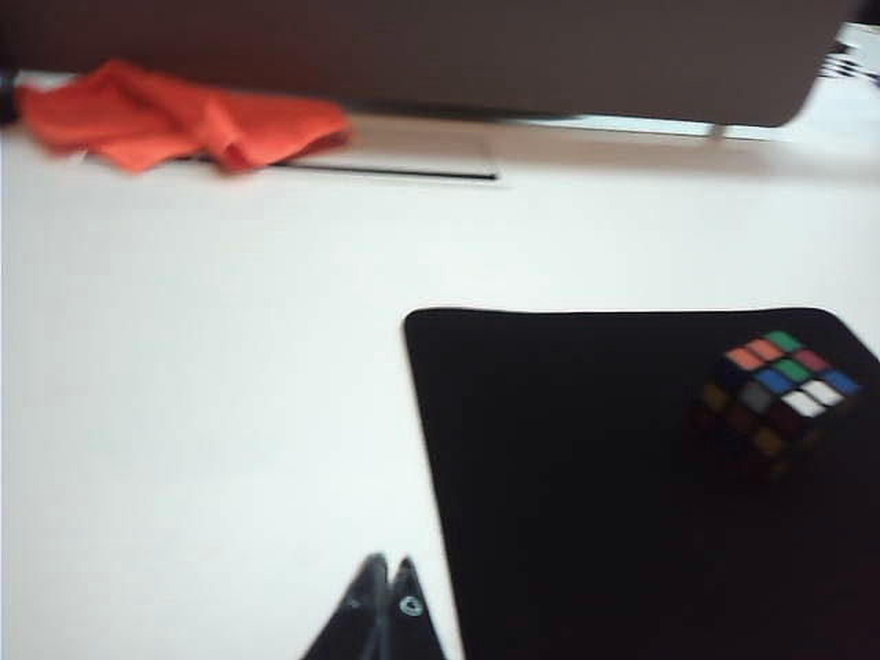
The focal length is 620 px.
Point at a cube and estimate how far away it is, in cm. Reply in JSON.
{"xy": [772, 398], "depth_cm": 34.5}
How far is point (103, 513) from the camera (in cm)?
29.9
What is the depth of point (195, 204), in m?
0.51
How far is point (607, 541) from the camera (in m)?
0.32
